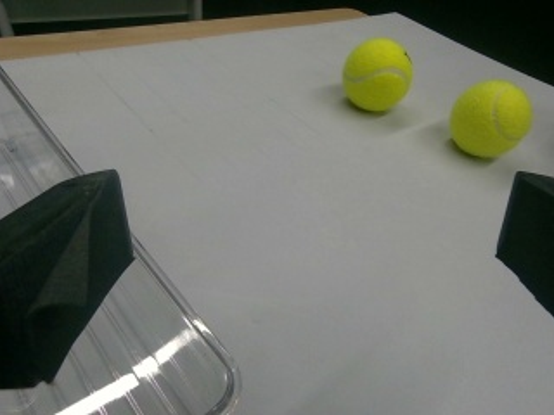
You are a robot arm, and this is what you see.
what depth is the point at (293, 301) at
~313 mm
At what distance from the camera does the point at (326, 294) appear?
~320 mm
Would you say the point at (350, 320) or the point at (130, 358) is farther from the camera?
The point at (350, 320)
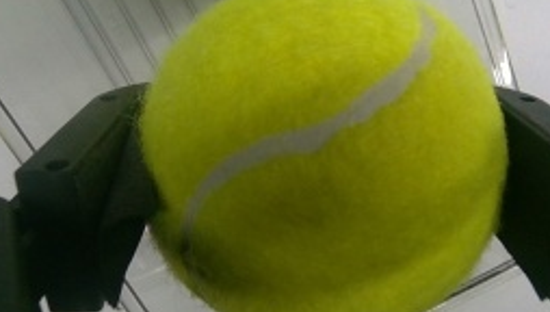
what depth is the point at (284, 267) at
~79 mm
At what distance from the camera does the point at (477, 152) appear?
~79 mm
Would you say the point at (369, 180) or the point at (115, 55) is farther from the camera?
The point at (115, 55)
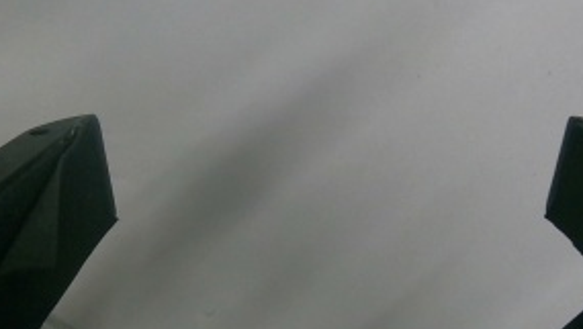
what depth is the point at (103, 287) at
~153 mm
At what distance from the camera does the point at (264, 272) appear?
~169 mm
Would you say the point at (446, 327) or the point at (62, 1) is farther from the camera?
The point at (446, 327)
